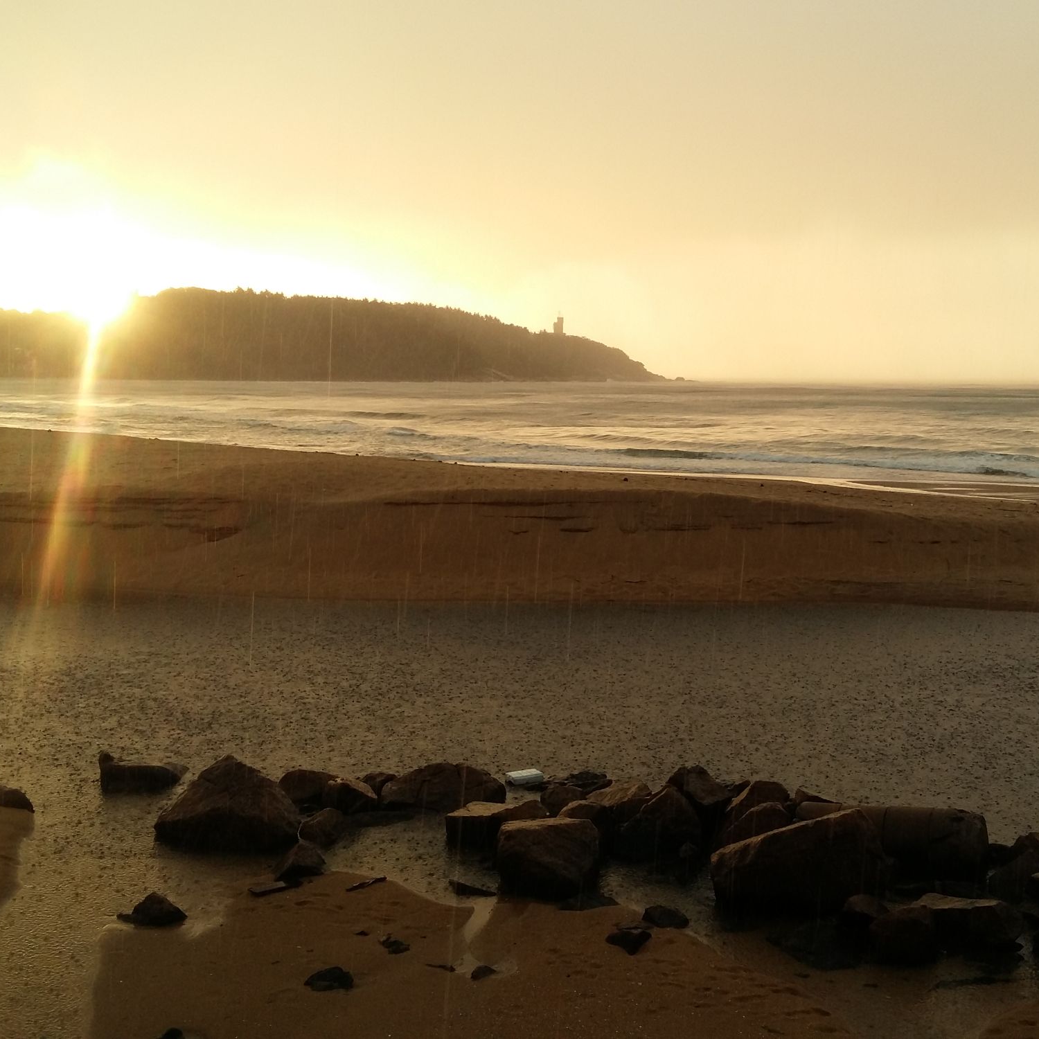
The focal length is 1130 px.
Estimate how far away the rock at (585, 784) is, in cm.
597.3
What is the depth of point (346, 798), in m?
5.633
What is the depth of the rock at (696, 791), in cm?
552.3
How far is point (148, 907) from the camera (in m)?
4.445
